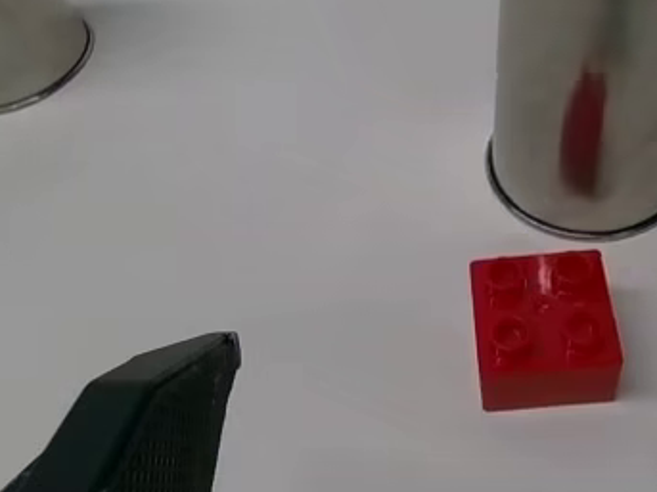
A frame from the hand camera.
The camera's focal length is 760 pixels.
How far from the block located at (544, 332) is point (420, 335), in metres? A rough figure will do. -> The distance is about 0.04 metres.
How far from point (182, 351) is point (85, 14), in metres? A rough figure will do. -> The distance is about 0.25 metres.
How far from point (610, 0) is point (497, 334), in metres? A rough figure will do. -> The distance is about 0.08 metres.
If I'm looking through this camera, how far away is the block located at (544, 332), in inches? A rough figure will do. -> 6 inches, roughly.
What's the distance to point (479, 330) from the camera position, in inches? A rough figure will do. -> I'd estimate 7 inches.
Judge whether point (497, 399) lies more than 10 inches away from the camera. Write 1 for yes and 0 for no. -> 0
